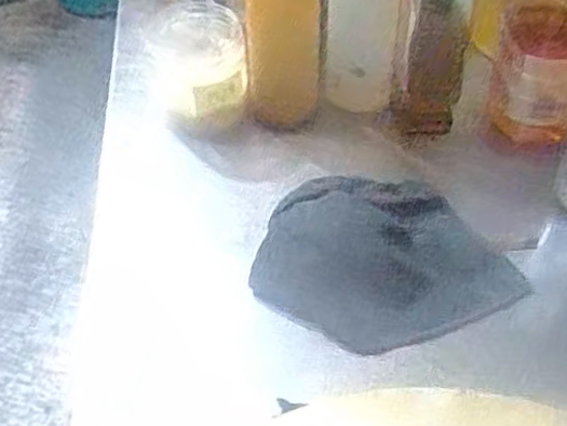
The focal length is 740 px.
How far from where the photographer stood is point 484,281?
1.743 ft

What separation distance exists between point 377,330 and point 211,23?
32.7 centimetres

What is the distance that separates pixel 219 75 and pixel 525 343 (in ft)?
1.058

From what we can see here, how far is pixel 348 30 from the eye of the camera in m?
0.644

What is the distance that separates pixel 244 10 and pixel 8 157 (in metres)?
1.463

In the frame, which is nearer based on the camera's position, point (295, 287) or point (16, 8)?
point (295, 287)

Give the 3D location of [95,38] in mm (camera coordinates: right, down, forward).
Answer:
(-587, -546, 2326)

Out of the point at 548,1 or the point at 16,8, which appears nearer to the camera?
the point at 548,1

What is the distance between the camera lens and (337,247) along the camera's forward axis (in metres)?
0.538

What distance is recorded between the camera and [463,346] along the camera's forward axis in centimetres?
50.8

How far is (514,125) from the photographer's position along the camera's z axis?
62.8 cm

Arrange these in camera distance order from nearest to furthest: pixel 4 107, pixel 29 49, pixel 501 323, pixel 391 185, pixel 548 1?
1. pixel 501 323
2. pixel 391 185
3. pixel 548 1
4. pixel 4 107
5. pixel 29 49

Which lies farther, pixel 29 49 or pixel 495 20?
pixel 29 49

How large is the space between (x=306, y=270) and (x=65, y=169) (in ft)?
4.804

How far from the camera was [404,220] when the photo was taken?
54.9 centimetres

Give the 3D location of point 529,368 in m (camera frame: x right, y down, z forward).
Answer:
(0.176, 0.110, 0.525)

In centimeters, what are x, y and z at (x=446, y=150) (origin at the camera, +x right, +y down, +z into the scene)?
(14.5, -5.5, 65.3)

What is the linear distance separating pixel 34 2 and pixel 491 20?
2.230 metres

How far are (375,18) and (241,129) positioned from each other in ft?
0.512

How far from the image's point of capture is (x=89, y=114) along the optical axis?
204.4 cm

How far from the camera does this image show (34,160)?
75.09 inches

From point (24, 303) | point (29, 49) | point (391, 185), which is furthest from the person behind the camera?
point (29, 49)

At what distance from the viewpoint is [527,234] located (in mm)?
577
